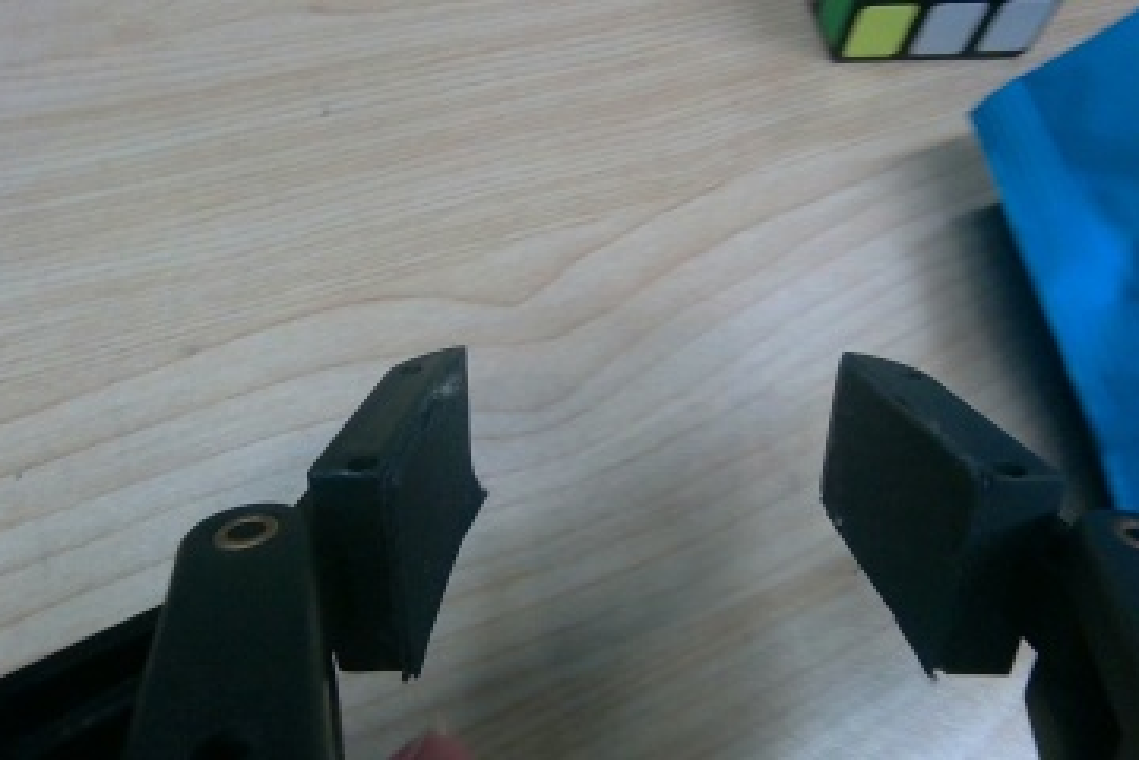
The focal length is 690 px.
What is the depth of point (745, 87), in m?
0.179
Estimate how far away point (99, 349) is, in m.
0.138
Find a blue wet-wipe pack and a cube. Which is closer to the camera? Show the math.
Blue wet-wipe pack: at (1121, 131), depth ≈ 12.2 cm
Cube: at (874, 30), depth ≈ 17.5 cm
Compare the depths: 12.2 < 17.5
Answer: blue wet-wipe pack
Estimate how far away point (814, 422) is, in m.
0.136
